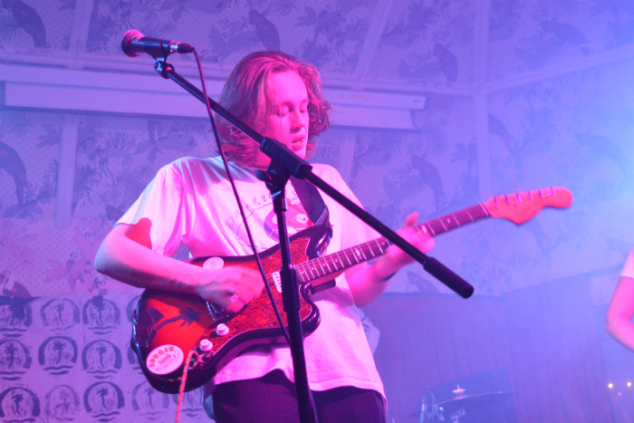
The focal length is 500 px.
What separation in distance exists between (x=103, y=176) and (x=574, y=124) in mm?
3144

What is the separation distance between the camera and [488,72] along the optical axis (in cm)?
358

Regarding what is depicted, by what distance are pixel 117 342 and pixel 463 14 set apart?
3.03 meters

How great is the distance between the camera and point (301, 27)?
313 centimetres

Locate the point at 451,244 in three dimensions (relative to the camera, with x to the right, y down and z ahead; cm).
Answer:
(100, 24, 374)

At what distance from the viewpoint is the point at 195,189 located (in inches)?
59.6

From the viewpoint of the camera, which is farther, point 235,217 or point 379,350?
point 379,350

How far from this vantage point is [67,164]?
2945mm

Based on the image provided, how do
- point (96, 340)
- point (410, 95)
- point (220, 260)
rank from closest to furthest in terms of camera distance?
1. point (220, 260)
2. point (96, 340)
3. point (410, 95)

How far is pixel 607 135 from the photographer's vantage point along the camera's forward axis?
3.46m

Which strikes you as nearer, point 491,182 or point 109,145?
point 109,145

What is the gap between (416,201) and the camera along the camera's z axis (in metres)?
3.65

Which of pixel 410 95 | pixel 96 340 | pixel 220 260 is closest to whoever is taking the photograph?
pixel 220 260

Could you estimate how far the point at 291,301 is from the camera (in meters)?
0.88

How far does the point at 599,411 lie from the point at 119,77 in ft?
12.1

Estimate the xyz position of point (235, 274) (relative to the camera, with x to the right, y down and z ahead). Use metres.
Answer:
(-0.21, 0.16, 1.29)

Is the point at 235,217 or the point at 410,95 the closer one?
the point at 235,217

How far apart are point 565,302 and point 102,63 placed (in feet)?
11.1

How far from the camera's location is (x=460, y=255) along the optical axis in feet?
12.3

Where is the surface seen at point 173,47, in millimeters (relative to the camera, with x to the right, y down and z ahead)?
(-322, -368, 1126)

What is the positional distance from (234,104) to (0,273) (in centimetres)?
197

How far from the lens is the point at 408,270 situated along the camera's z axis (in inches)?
144

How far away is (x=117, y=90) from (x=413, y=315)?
2432 mm
